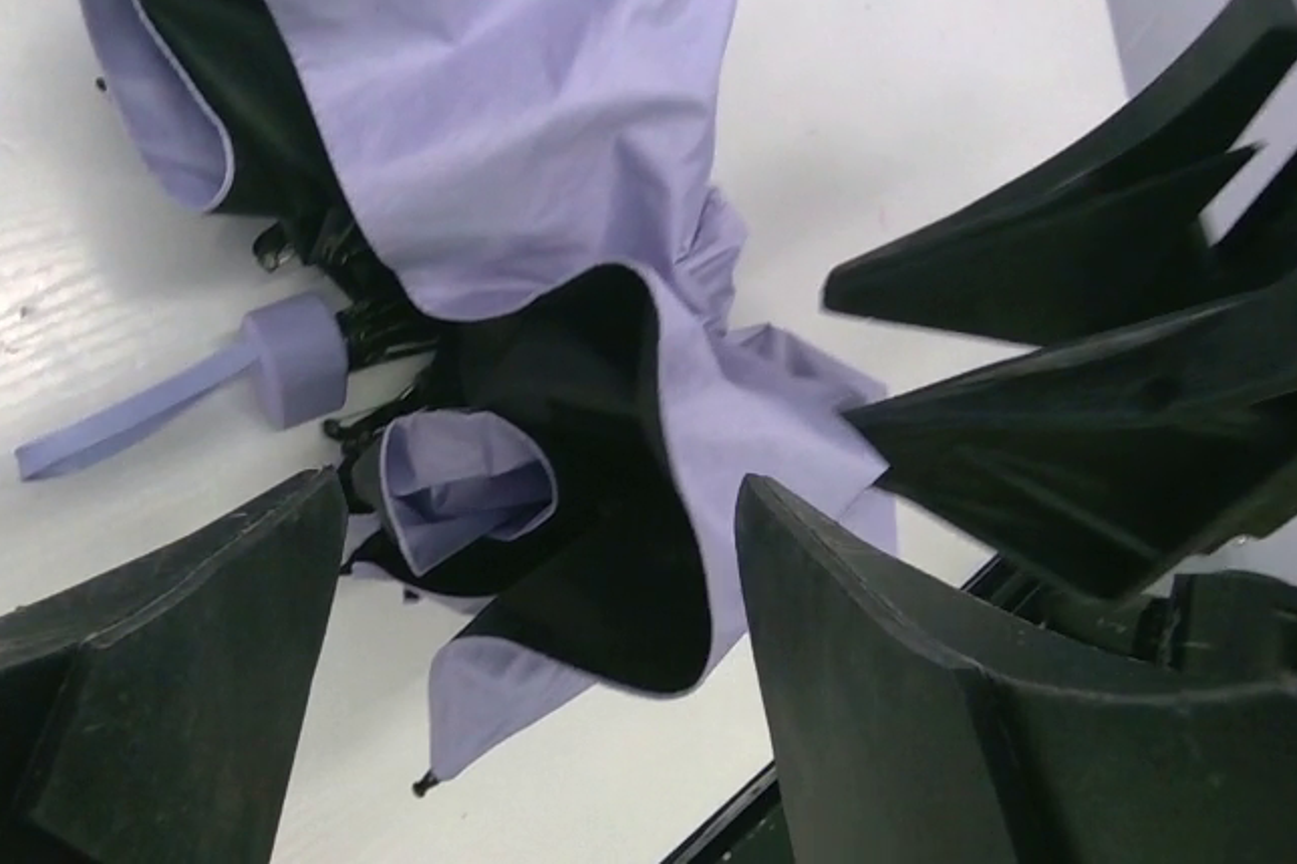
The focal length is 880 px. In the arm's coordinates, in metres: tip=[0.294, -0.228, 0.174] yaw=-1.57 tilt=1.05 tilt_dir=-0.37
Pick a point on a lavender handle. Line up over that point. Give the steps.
Lavender handle: at (295, 357)
Spot straight below the gripper: (368, 469)
Offset right in the picture ≈ -0.009 m
Offset up in the picture ≈ 0.032 m
Picture right, in the arm's axes = (cos(yaw), sin(yaw)) = (cos(-1.57), sin(-1.57)) = (0.001, -1.000)
Picture up, in the arm's axes = (-sin(yaw), cos(yaw)) = (1.000, 0.001)
Move = offset right · picture right + offset up · picture up = -0.009 · (0.001, -1.000) + 0.032 · (1.000, 0.001) = (0.032, 0.009) m
Goal = tip + move = (0.294, -0.228) + (0.032, 0.009) = (0.326, -0.219) m
Length of the move = √(0.032² + 0.009²) = 0.033 m
Lined up before the move (within 0.02 m)? 0.033 ≥ 0.02, so no
